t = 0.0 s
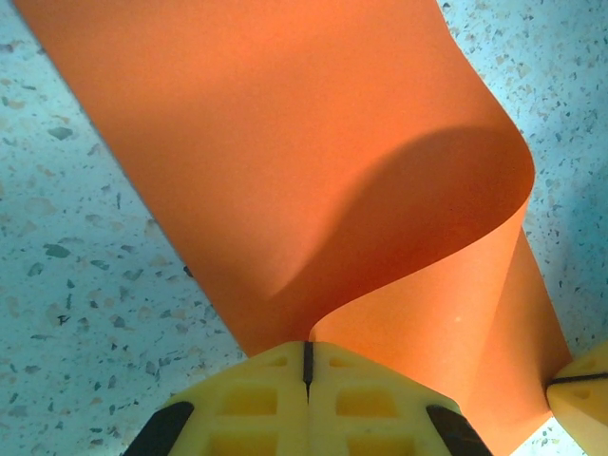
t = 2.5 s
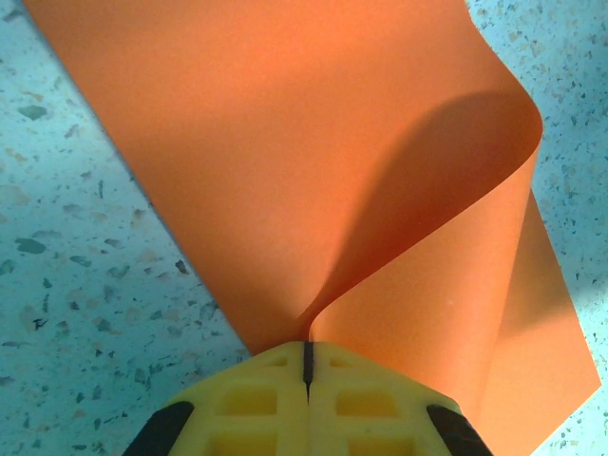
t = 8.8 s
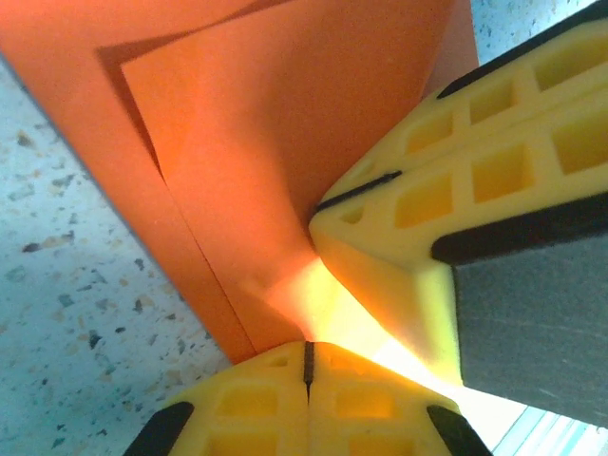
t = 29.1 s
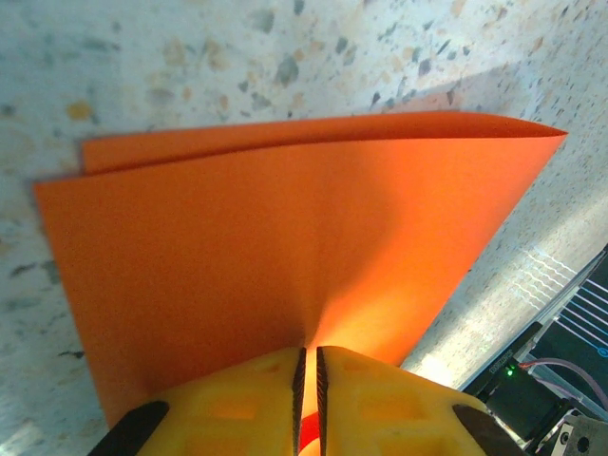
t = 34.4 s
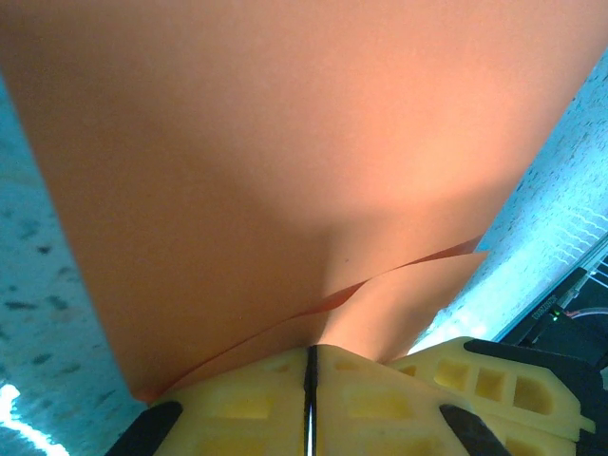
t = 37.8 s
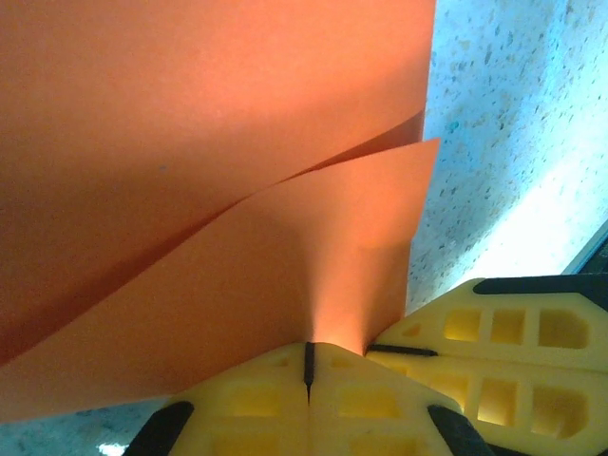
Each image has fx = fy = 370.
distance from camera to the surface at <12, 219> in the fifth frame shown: 35 mm
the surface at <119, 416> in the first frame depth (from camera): 91 mm
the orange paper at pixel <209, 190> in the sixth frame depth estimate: 57 mm
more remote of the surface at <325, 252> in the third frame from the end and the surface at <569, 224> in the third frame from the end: the surface at <569, 224> in the third frame from the end
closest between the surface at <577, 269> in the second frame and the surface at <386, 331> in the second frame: the surface at <386, 331> in the second frame
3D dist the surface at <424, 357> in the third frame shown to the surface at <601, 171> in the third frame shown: 41 mm
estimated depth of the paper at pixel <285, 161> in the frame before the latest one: 53 mm
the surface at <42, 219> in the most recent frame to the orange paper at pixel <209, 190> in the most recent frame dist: 22 mm
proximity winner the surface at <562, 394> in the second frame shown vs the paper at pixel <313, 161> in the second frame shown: the paper at pixel <313, 161> in the second frame shown
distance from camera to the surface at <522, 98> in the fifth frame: 88 mm
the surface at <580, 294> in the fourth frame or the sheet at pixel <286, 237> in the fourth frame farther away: the surface at <580, 294> in the fourth frame
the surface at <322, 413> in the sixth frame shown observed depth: 61 mm
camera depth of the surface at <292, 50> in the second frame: 87 mm
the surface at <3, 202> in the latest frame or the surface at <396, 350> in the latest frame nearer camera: the surface at <3, 202> in the latest frame
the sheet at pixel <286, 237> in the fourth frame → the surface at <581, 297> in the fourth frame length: 757 mm
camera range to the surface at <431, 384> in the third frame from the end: 70 mm
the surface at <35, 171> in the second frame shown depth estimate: 73 mm
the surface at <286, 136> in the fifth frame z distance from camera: 50 mm
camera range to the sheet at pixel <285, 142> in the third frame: 74 mm
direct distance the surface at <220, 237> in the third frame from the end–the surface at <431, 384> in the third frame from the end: 49 mm
